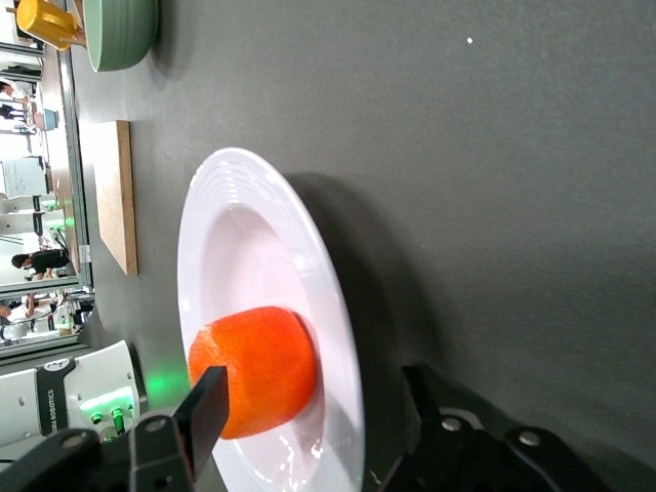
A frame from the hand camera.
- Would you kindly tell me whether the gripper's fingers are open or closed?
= The gripper's fingers are open, with a gap between them.
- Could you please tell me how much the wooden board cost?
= Sorry, the photo can't show that.
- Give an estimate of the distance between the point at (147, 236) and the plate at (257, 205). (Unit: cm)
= 41.5
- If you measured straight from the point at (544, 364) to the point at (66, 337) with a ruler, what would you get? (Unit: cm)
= 148.9
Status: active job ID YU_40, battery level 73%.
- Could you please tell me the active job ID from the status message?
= The active job ID is YU_40.
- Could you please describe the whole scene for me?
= The view is turned sideways and shows a grey tabletop with an orange, rounded item on a pale oval-looking plate, with dark gripper fingers at the edge. A wooden board, a green bowl-like container and something yellow are also on the table, along with part of a white robot arm with a green light. Beyond the table there are people and more equipment in the background.
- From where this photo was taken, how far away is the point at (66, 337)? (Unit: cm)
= 126.4
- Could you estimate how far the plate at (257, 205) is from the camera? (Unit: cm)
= 20.0
